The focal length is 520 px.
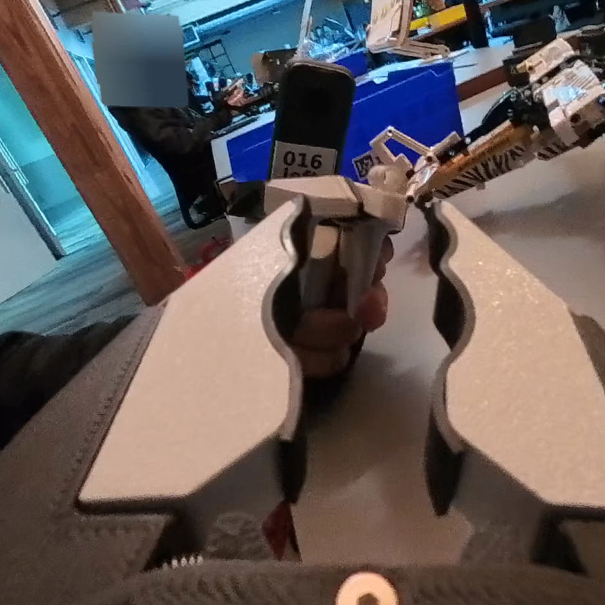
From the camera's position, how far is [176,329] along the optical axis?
93mm

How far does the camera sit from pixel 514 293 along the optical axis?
9.3 cm

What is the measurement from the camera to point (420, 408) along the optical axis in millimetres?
255

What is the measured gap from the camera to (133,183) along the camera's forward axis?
2045 millimetres

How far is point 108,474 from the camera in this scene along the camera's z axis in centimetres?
7.2

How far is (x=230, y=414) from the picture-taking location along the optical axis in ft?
0.255

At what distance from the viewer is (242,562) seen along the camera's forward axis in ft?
0.194

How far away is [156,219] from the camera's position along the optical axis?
2.104 metres

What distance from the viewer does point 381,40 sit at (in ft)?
4.454
